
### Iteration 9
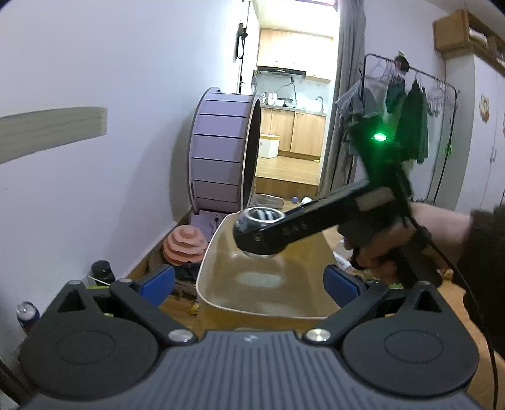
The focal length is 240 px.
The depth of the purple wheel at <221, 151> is 1080mm.
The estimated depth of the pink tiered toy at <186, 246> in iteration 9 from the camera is 1048mm.
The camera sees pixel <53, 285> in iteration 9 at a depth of 475mm.

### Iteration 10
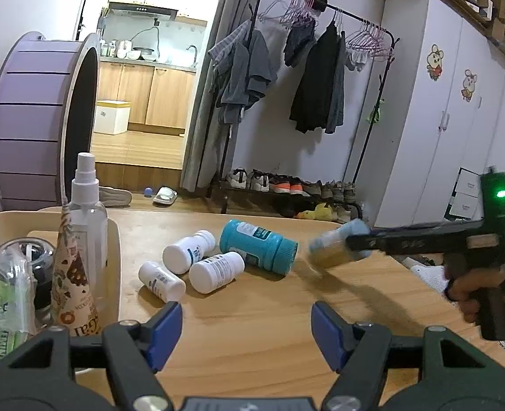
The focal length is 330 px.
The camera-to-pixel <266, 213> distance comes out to 2228mm.
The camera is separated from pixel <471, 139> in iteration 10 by 2228mm.
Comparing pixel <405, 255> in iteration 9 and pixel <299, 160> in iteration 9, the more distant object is pixel <299, 160> in iteration 9.
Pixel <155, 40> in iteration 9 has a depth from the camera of 728mm.
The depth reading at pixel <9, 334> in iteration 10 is 151mm.
